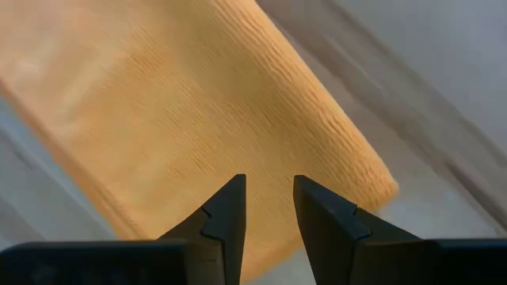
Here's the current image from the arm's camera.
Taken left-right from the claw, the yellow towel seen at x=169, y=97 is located 5.4 centimetres left.
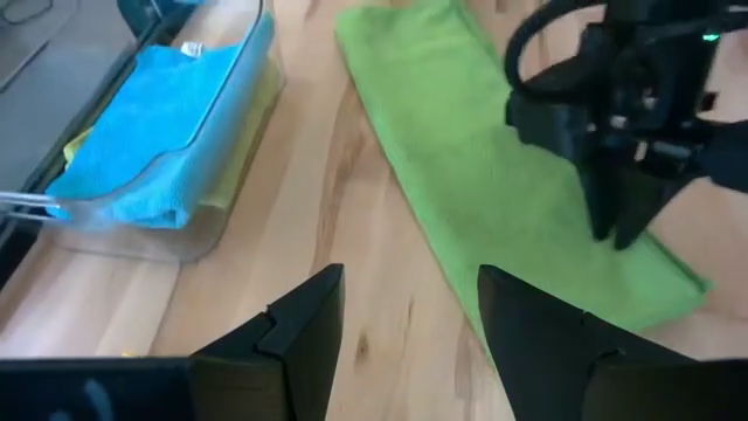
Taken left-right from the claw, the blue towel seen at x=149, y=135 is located 20.0 centimetres left.
